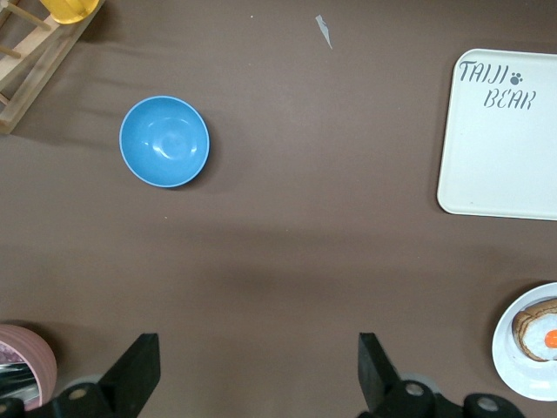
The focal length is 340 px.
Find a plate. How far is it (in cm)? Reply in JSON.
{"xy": [499, 150], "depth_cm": 56.0}
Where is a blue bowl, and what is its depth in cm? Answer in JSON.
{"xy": [163, 132], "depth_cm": 53.5}
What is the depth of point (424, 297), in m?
0.599
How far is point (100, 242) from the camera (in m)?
0.577
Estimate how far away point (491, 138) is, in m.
0.556
